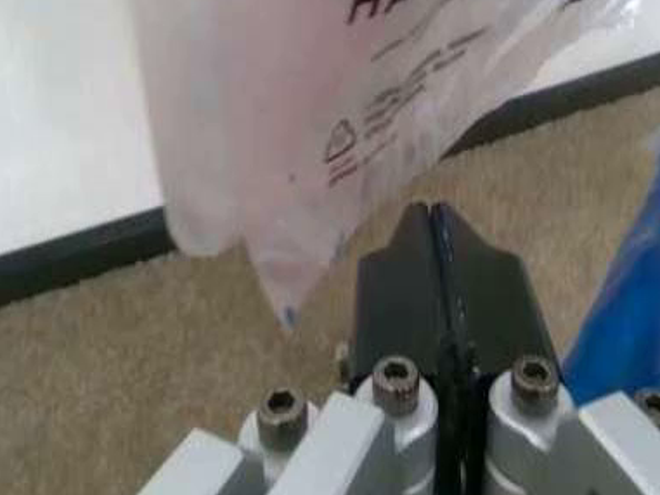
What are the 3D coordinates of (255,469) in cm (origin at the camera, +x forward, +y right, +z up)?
(8.1, -1.0, -2.4)

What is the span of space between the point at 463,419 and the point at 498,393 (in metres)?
0.010

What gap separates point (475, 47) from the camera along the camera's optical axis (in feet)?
0.976

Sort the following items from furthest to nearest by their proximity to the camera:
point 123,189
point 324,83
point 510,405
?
point 123,189 → point 324,83 → point 510,405

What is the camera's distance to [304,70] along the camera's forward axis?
0.217m

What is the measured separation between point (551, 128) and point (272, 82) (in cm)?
46.9

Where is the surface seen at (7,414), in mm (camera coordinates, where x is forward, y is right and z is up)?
(436, -234, -92)

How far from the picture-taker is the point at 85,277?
47.0 cm

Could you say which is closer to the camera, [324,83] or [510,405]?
[510,405]

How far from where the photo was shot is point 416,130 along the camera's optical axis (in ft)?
0.974

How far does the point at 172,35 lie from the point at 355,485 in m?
0.146

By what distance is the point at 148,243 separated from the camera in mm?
469

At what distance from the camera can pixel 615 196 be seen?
0.587 m

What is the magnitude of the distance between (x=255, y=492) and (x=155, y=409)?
399mm

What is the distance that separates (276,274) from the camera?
9.92 inches

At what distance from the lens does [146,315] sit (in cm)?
47.5

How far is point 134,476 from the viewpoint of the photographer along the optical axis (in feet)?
1.435

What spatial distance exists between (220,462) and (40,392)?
423mm

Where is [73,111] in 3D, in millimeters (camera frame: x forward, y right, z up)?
(337, -146, 59)

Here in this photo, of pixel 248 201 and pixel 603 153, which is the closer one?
pixel 248 201

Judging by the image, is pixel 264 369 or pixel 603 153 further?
pixel 603 153

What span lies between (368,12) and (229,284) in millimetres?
310

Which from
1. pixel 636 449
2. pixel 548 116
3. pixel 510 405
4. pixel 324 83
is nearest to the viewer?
pixel 636 449
